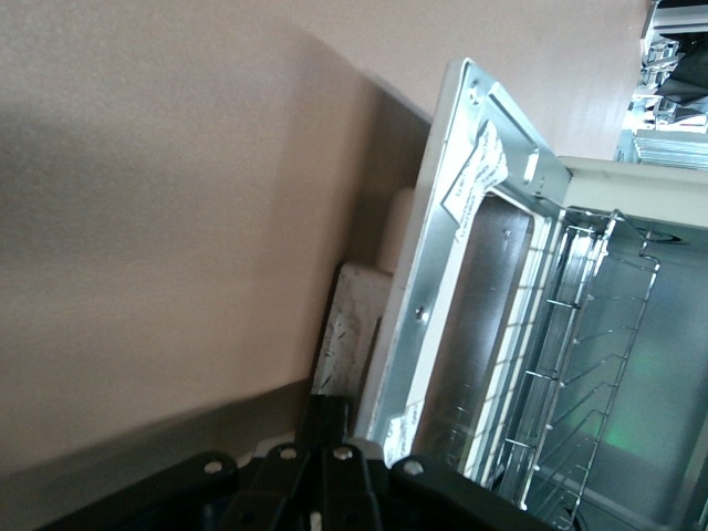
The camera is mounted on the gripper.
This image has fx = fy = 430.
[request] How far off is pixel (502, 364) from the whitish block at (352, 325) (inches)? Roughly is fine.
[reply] Roughly 5 inches in a straight line.
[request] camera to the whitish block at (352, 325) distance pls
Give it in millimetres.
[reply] The whitish block at (352, 325) sits about 161 millimetres away.
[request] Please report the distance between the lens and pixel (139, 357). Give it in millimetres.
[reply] Roughly 115 millimetres.
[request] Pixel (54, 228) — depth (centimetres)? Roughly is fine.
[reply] Pixel (54, 228) sits about 9 centimetres away.
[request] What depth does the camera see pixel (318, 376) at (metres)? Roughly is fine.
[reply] 0.17 metres, roughly.
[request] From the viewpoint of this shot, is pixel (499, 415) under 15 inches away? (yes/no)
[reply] yes
